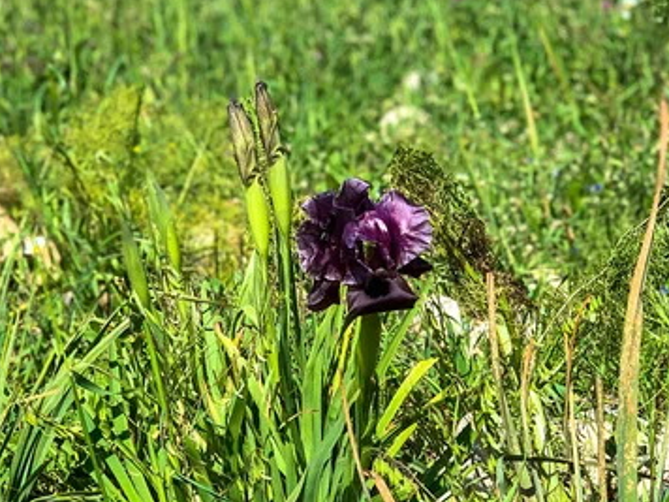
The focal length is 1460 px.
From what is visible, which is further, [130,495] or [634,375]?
[130,495]

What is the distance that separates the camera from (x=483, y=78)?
443 cm

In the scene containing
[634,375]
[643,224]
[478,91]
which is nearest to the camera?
[634,375]

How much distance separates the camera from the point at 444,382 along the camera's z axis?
243cm

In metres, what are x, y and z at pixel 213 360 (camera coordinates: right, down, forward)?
(-0.19, 0.18, 2.34)

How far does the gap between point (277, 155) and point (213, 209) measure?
5.32ft

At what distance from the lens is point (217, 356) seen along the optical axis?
2343mm

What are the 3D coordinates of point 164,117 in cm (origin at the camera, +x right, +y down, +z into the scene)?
(-47, -37, 399)

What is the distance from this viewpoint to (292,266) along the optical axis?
6.85 feet

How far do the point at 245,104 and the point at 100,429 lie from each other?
624 mm

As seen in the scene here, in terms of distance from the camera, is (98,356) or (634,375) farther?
(98,356)

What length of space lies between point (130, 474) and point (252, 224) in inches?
20.6

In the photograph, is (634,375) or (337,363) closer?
(634,375)

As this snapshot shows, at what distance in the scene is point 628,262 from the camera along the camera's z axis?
215 cm

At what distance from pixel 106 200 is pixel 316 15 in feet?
5.94

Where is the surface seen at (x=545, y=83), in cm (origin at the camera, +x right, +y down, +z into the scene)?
(62, -49, 430)

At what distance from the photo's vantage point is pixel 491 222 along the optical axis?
332 cm

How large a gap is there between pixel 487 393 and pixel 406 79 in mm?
2282

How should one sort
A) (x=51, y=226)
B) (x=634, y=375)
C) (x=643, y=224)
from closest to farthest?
(x=634, y=375), (x=643, y=224), (x=51, y=226)

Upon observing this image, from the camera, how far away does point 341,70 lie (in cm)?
456

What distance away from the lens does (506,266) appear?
9.86ft

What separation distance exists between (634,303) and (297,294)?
56cm

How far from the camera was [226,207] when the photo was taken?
3.59 metres
